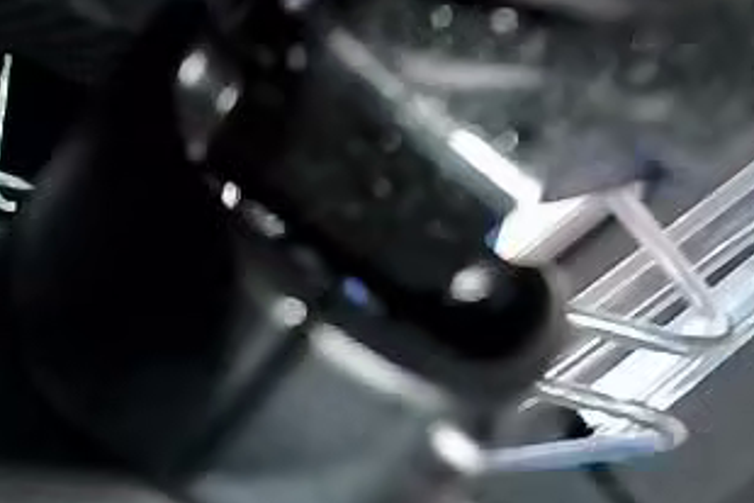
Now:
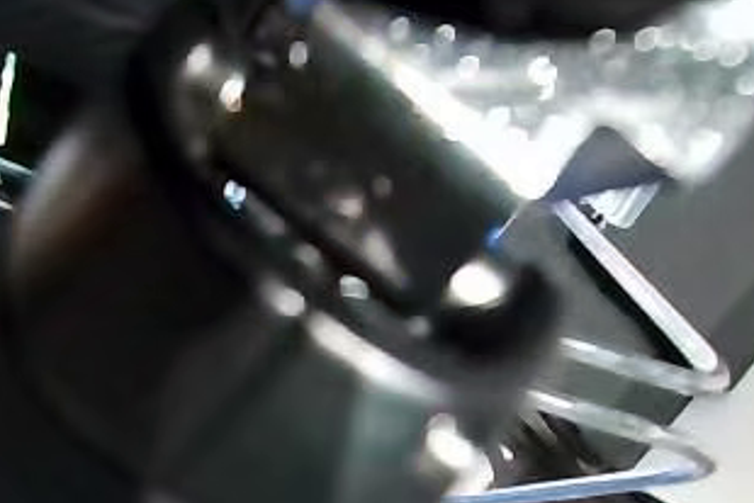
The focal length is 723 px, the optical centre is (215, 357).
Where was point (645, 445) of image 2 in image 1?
out of view
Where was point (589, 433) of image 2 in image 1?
out of view
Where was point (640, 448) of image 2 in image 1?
out of view
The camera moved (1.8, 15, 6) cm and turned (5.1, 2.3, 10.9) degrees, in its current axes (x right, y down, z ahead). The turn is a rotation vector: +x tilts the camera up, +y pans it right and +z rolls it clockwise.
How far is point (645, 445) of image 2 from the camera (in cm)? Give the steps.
In image 1: out of view, so can't triangulate
Depth by eye: about 64.4 cm
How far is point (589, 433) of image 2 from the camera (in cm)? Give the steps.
In image 1: out of view, so can't triangulate
Depth by eye: about 62.4 cm
